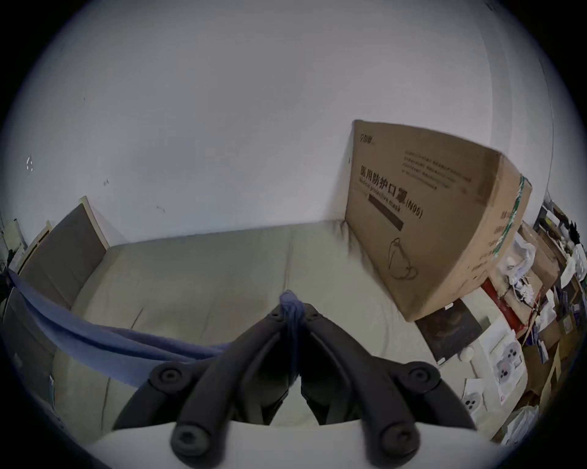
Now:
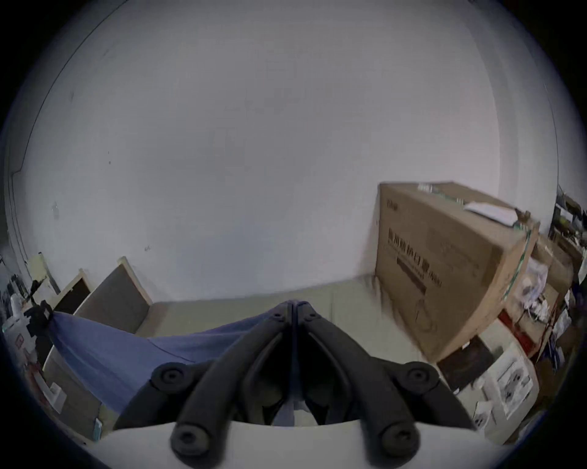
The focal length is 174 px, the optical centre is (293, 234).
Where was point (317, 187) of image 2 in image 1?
[285, 112]
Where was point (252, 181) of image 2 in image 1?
[217, 102]
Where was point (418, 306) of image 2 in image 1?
[393, 248]
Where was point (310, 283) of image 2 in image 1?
[271, 223]
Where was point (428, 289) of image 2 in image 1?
[405, 224]
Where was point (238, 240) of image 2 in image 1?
[195, 166]
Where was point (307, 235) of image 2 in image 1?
[270, 164]
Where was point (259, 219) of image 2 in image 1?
[219, 141]
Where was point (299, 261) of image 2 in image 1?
[259, 194]
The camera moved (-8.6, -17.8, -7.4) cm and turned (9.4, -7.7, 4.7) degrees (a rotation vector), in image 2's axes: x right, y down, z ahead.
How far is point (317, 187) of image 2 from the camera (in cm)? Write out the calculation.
In image 1: (285, 112)
Lens distortion: too large to triangulate
Depth: about 72.1 cm
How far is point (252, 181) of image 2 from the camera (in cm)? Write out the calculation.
In image 1: (217, 102)
Lens distortion: too large to triangulate
Depth: about 68.7 cm
